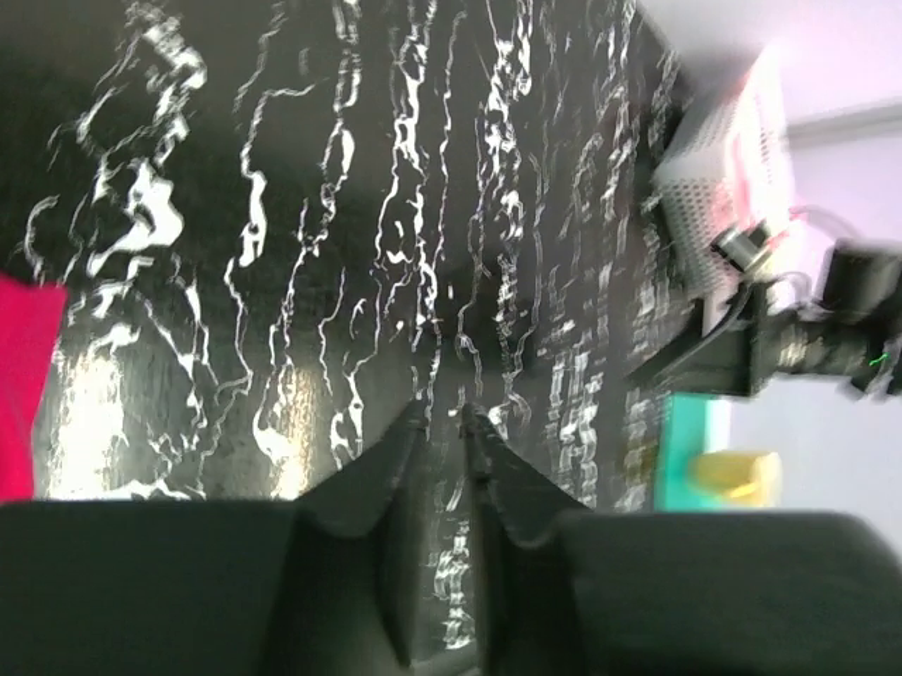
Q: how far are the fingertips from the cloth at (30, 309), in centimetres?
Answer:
Something like 19.3 cm.
